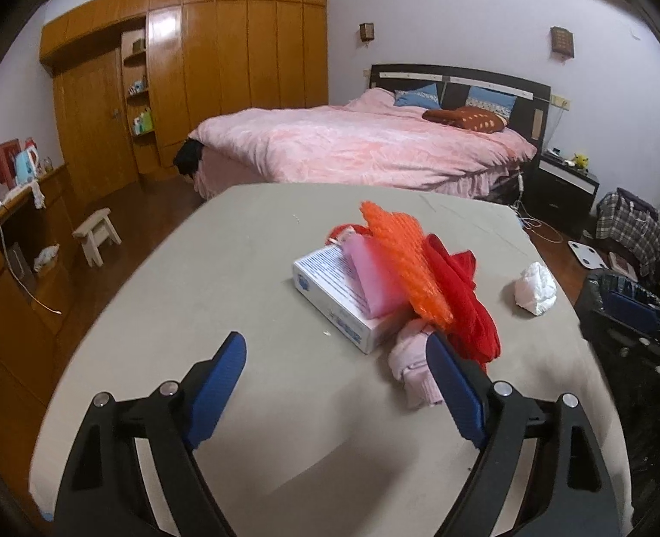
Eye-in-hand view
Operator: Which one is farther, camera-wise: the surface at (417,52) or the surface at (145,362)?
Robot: the surface at (417,52)
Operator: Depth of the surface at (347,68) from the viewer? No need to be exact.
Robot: 2.7 metres
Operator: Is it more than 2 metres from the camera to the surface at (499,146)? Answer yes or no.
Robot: no
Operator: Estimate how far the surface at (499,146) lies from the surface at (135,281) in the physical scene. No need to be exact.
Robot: 1.5 metres
